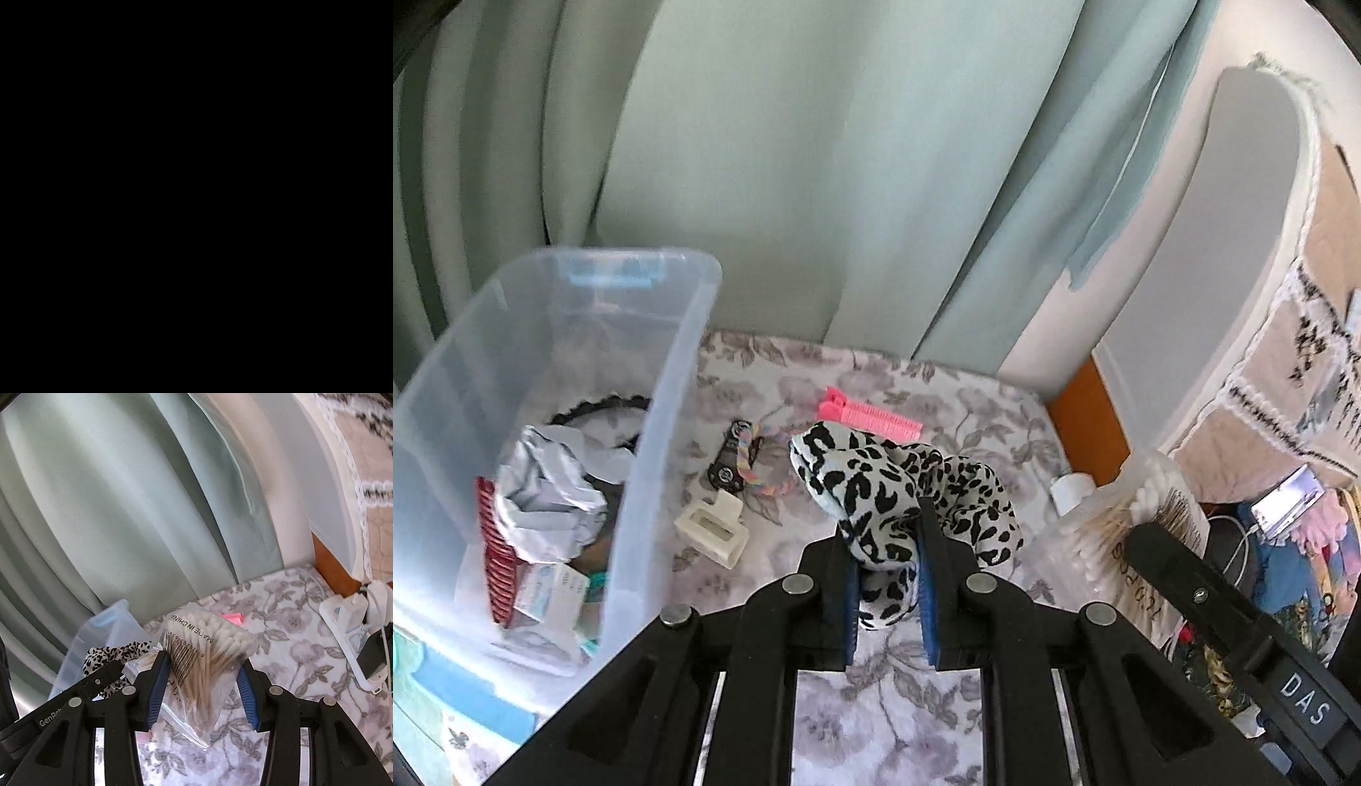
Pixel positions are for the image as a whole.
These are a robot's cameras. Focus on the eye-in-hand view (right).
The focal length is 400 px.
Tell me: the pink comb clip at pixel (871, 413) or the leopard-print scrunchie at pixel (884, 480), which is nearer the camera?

The leopard-print scrunchie is in front.

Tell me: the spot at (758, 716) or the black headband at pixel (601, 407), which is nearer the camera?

The spot at (758, 716) is in front.

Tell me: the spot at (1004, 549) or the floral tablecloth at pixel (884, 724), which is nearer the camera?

The spot at (1004, 549) is in front.

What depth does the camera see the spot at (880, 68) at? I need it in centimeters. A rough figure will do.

Around 24 cm.

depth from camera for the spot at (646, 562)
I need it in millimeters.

Roughly 119 mm from the viewpoint.

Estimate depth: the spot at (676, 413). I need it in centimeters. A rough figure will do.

Roughly 17 cm.

